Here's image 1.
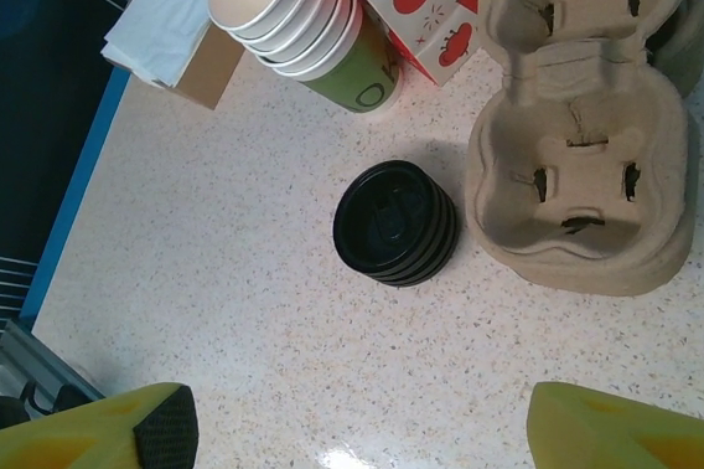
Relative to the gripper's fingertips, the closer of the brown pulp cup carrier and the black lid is the brown pulp cup carrier.
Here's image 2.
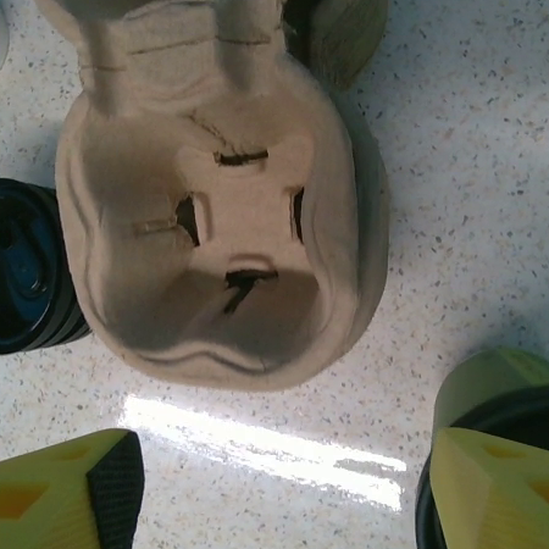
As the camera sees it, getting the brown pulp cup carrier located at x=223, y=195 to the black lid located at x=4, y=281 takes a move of 0.129 m to the left, 0.034 m down and 0.076 m forward.
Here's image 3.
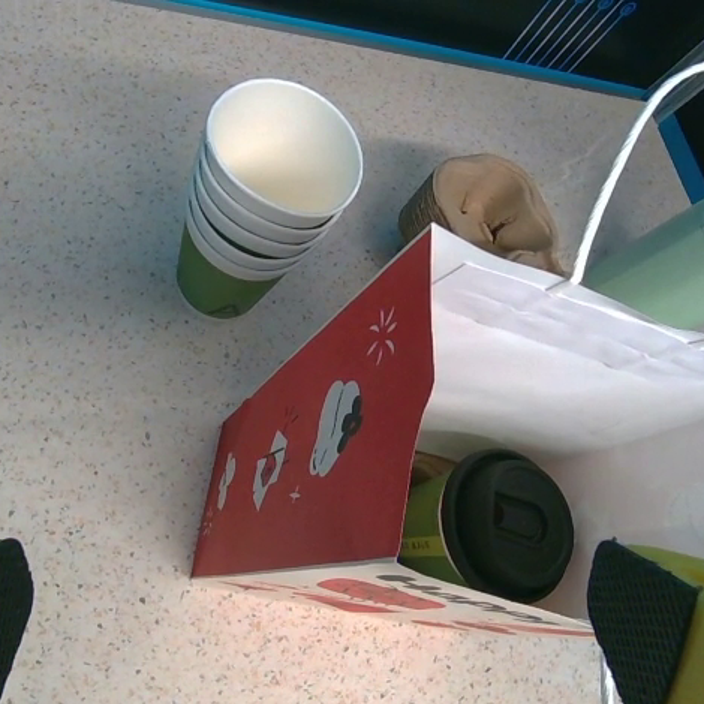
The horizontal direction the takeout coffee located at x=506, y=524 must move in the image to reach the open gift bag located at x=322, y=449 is left.
